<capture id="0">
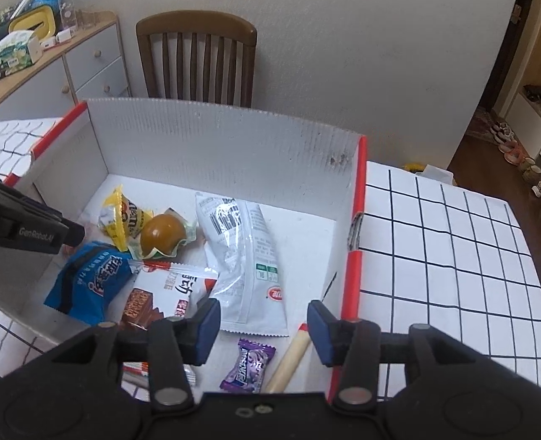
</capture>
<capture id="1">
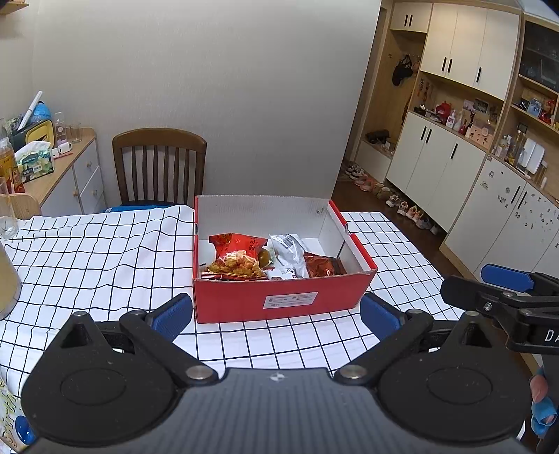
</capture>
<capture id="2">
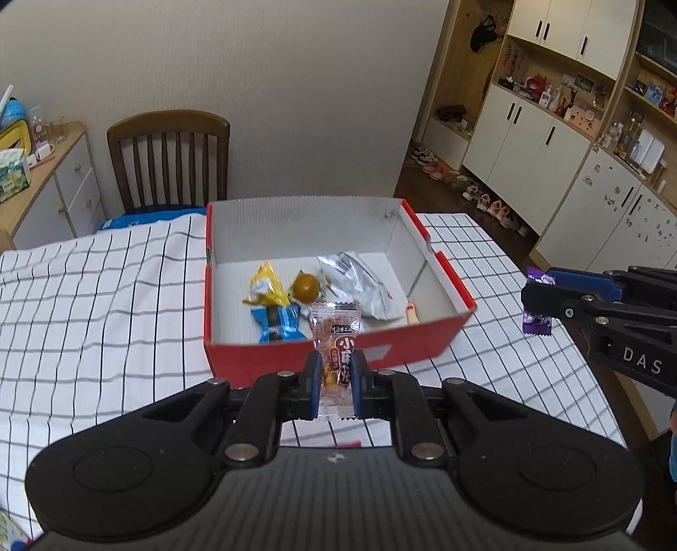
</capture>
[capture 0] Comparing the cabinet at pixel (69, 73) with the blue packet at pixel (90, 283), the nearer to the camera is the blue packet.
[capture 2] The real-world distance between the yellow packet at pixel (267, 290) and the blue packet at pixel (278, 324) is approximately 5.5 centimetres.
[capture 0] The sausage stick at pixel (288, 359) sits 21.6 centimetres from the camera.
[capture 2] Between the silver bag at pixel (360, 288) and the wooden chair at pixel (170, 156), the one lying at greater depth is the wooden chair.
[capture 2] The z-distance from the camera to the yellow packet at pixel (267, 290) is 38.7 centimetres.
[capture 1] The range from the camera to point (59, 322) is 30.0 centimetres.
